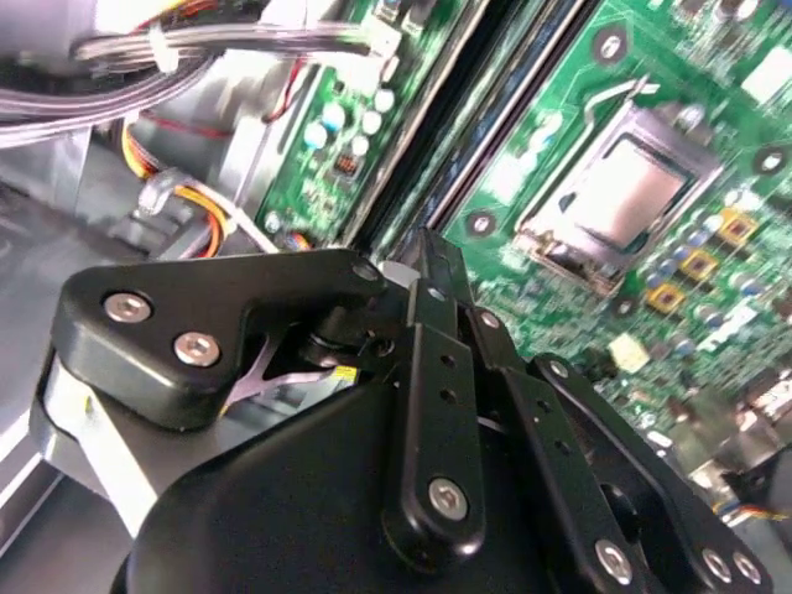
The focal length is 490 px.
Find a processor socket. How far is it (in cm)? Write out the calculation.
Position in the image: (620, 197)
Edge pixels: (553, 268), (677, 131)
Size in the image = sqrt((677 - 553)^2 + (268 - 131)^2) = 185 px
Physical size ≈ 6.6 cm
Depth = focal length * physical size / size in the image = 490 * 6.6 / 185 = 17.5 cm
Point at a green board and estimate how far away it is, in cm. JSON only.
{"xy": [702, 56], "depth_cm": 16.1}
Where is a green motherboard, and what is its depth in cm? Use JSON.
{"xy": [366, 104], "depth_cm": 17.3}
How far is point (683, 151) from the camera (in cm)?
17.3
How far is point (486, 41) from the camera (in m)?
0.163
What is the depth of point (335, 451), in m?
0.073
